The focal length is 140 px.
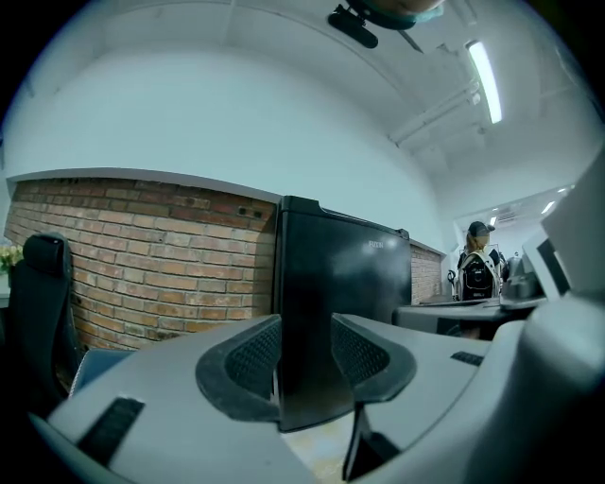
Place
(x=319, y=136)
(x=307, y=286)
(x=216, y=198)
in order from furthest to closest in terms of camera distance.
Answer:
(x=319, y=136) > (x=216, y=198) > (x=307, y=286)

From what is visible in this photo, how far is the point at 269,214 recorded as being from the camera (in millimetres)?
703

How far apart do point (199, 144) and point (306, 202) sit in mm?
612

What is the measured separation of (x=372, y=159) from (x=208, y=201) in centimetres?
126.1

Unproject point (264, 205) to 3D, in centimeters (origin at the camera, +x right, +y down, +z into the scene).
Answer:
(-20.4, -19.4, 69.4)

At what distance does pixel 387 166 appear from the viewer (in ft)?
3.836

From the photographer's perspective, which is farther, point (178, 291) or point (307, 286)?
point (178, 291)

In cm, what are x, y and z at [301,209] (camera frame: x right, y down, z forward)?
(-0.6, -5.9, 23.8)

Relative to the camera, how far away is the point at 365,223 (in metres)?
0.296

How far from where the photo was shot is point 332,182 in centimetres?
76.6

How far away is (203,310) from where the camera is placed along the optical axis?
1.612 ft

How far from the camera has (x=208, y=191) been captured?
22.55 inches

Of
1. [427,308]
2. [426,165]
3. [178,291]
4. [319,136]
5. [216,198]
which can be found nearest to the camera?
[427,308]

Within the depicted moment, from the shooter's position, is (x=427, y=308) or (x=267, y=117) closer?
(x=427, y=308)

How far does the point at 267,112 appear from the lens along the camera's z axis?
2.088ft

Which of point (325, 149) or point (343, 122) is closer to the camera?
point (325, 149)

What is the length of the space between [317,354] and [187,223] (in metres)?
0.672

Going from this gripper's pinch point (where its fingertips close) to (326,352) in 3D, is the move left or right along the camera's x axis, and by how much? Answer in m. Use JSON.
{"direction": "right", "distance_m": 0.031}

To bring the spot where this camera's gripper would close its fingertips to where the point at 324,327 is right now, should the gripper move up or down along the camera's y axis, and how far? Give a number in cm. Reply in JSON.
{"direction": "down", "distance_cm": 9.0}

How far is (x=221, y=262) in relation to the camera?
1.849 ft

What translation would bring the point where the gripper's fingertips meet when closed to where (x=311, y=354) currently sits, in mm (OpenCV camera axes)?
(4, 133, 96)

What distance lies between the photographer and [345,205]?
2.570ft

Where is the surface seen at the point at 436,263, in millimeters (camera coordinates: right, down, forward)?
(2102, 310, 1798)

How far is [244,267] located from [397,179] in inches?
61.30

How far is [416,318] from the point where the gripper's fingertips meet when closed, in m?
0.117

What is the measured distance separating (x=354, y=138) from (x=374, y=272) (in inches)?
46.79

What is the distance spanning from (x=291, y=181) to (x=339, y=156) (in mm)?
455
